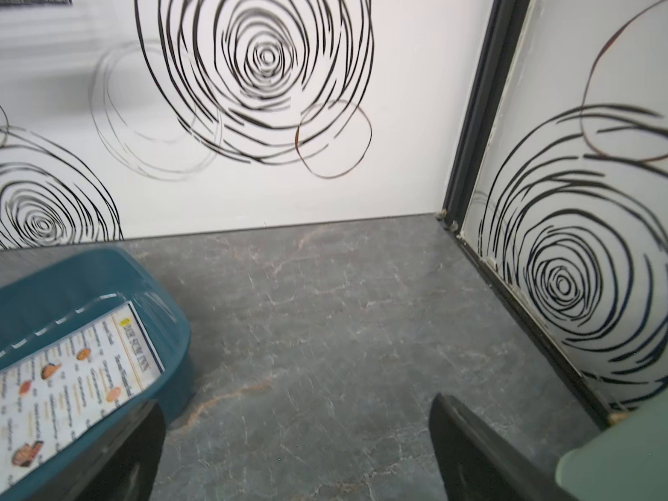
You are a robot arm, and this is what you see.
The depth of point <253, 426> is 247 millimetres.
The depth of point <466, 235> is 547 millimetres.
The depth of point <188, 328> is 235 millimetres.
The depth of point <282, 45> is 391 millimetres.
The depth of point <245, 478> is 218 millimetres.
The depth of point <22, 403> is 241 millimetres.
